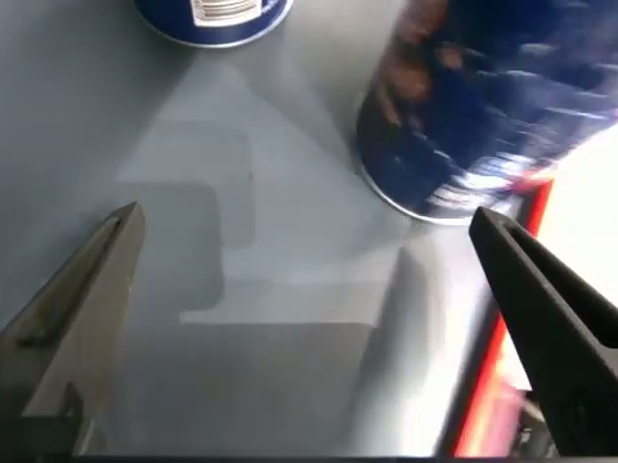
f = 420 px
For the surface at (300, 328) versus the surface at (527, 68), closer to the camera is the surface at (527, 68).
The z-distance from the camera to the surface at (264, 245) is 14.3 centimetres.
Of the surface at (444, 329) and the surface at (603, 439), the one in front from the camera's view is the surface at (603, 439).
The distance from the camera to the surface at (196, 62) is 16.3 centimetres.
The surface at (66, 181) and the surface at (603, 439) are 16.3 centimetres apart.
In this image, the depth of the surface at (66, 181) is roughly 14.4 centimetres.
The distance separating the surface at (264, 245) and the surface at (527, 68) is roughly 8.9 centimetres.
